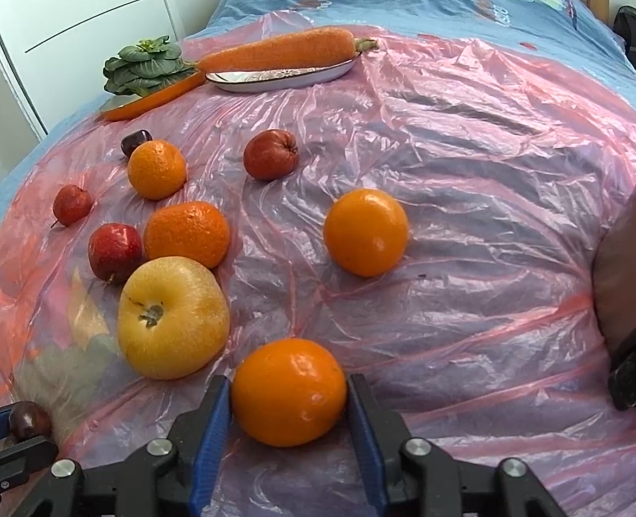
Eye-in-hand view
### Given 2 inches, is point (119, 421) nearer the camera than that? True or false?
False.

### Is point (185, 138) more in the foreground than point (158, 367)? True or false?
False.

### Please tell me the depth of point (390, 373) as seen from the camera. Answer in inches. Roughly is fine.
Point (390, 373) sits about 4 inches away.

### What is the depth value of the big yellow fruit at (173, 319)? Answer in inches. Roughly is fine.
About 5 inches from the camera.

